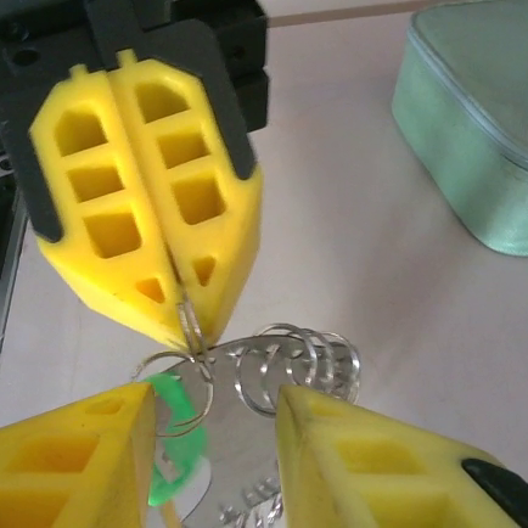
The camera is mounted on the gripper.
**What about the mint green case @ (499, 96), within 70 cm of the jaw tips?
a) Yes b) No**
a

